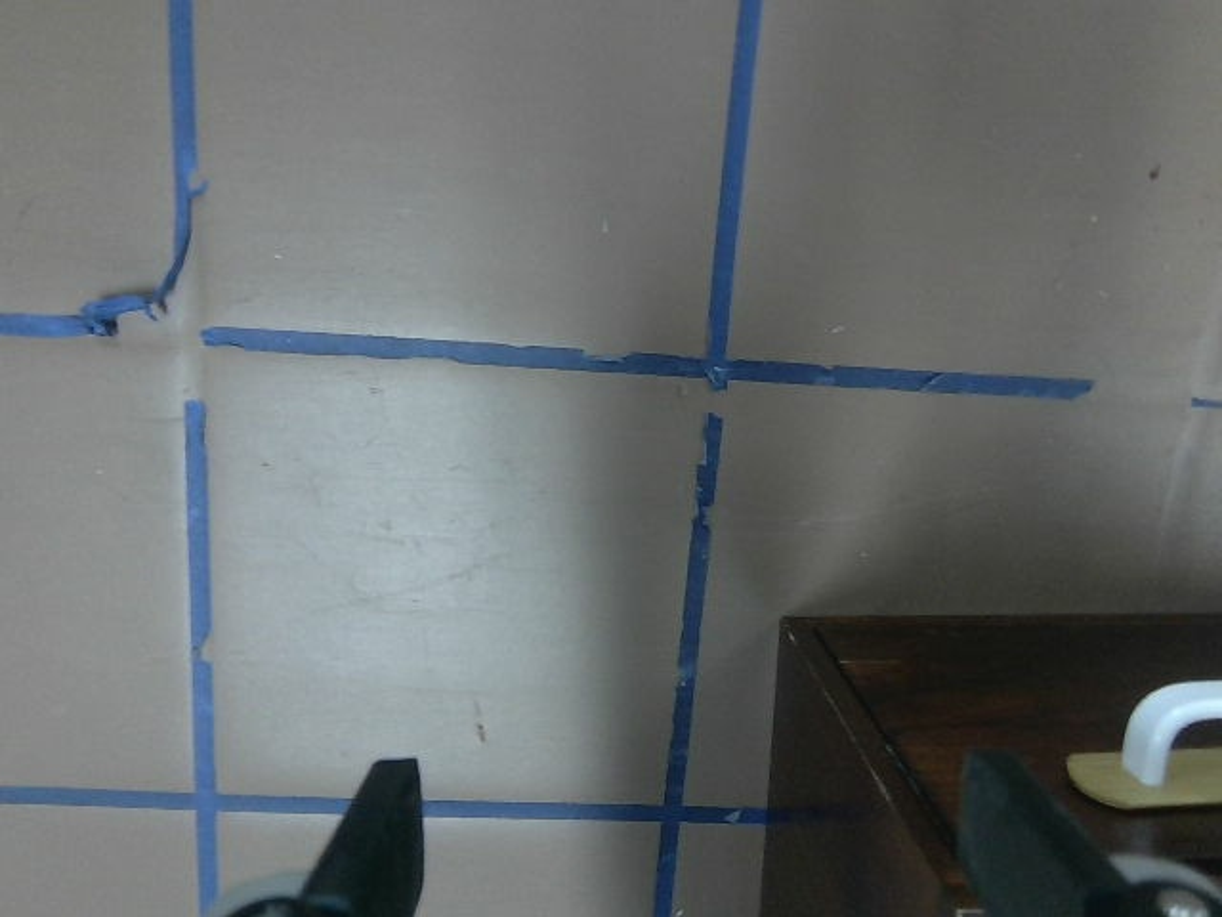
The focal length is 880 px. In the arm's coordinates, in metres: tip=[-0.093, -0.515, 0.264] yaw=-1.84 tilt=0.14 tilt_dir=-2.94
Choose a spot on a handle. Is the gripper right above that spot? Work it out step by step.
Handle: at (1180, 705)
Going straight down, the gripper lands at: (606, 454)
Offset right in the picture ≈ 0.184 m
Offset up in the picture ≈ -0.055 m
Picture right, in the arm's axes = (cos(yaw), sin(yaw)) = (cos(-1.84), sin(-1.84)) = (-0.266, -0.964)
Picture up, in the arm's axes = (-sin(yaw), cos(yaw)) = (0.964, -0.266)
Move = offset right · picture right + offset up · picture up = 0.184 · (-0.266, -0.964) + (-0.055) · (0.964, -0.266) = (-0.102, -0.163) m
Target = tip + move = (-0.093, -0.515) + (-0.102, -0.163) = (-0.195, -0.678) m
Distance to move = √((-0.102)² + (-0.163)²) = 0.192 m
Lined up (within 0.02 m)? 0.192 ≥ 0.02, so no
